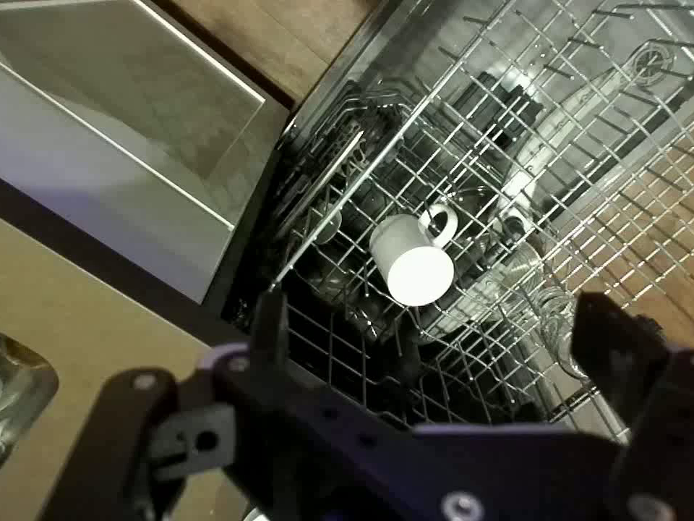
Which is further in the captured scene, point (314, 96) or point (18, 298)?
point (314, 96)

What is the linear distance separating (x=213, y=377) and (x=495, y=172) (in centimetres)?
64.7

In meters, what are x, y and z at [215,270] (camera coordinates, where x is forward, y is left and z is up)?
(0.515, 0.129, -0.010)

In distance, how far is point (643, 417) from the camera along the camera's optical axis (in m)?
0.092

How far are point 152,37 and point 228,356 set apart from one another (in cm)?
91.5

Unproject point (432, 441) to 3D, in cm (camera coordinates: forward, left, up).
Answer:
(9.5, -1.5, -3.2)

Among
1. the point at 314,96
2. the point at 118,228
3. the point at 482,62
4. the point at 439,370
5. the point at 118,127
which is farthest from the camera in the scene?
the point at 314,96

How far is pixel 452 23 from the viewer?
89.1cm

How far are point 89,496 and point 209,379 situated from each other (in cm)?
3.7

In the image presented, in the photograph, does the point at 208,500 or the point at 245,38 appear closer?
the point at 208,500

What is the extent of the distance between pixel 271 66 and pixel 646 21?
26.44 inches

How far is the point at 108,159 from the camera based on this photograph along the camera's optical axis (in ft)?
1.729

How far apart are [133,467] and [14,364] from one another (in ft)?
2.111

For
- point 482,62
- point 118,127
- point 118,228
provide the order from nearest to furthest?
point 118,228
point 118,127
point 482,62

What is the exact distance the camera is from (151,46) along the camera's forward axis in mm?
850

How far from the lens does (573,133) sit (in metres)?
0.681

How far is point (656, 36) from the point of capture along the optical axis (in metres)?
0.642

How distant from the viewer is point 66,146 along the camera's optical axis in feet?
1.632

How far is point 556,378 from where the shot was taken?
85.7cm

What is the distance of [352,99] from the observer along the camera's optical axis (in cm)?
95.1

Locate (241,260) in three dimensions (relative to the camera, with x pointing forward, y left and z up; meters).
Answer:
(0.616, 0.124, 0.000)

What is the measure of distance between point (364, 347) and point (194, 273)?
0.356m

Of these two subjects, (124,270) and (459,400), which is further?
(459,400)
